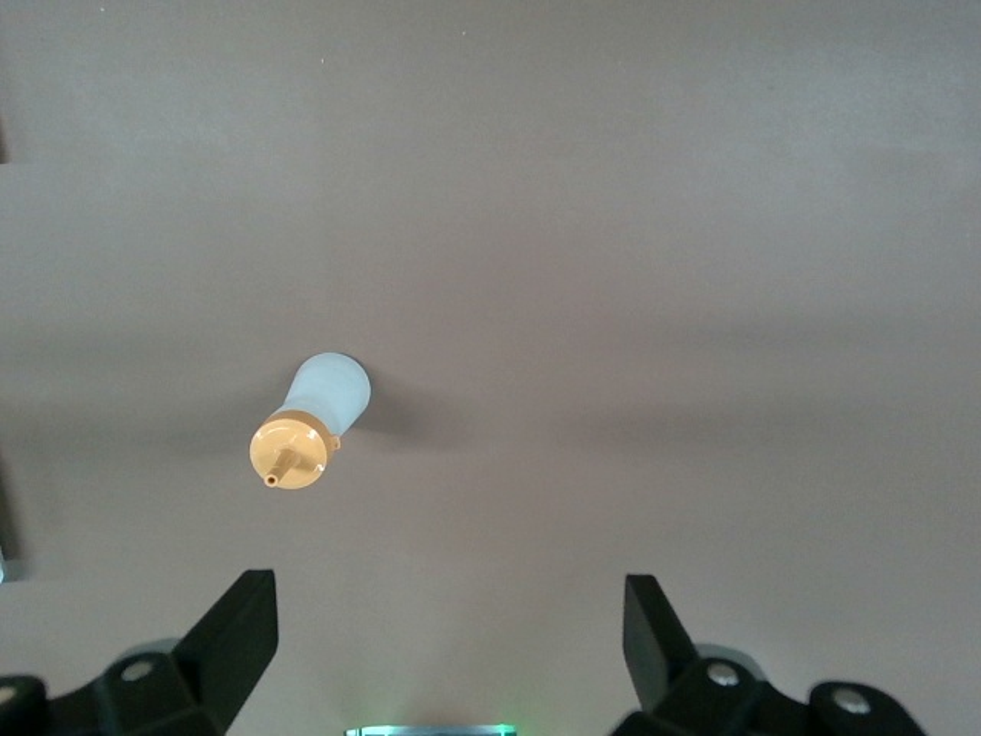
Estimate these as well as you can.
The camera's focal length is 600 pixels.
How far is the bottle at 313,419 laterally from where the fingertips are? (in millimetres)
114 to the left
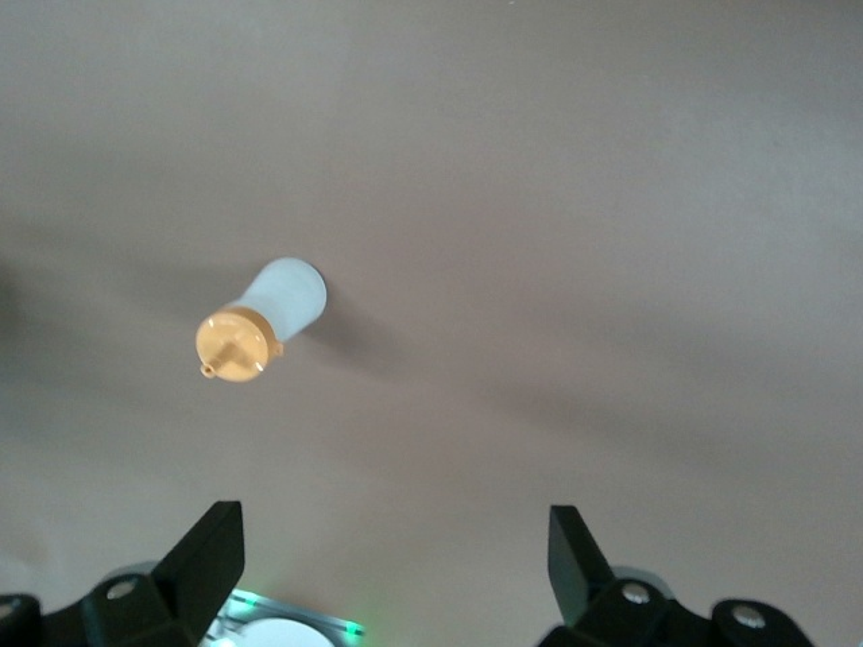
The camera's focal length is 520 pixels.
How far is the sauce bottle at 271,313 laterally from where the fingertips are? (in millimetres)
113 to the left
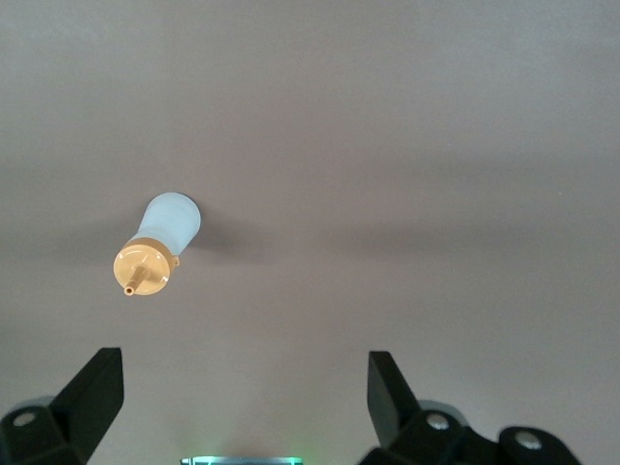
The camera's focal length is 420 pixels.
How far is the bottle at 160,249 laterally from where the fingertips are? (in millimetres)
96 to the left
